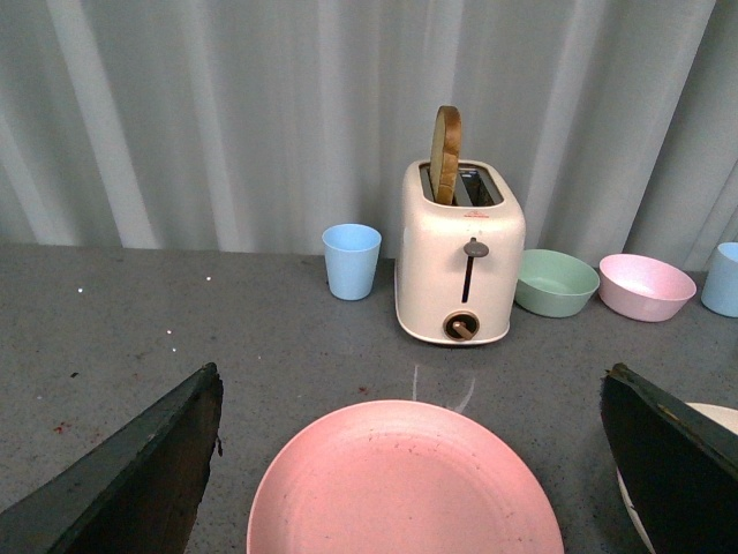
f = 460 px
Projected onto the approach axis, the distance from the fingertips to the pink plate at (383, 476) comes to 0.185 m.
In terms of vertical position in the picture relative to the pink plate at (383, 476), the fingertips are further up.
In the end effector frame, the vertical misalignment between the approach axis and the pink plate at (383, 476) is 0.275 m down.
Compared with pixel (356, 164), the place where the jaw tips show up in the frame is lower.
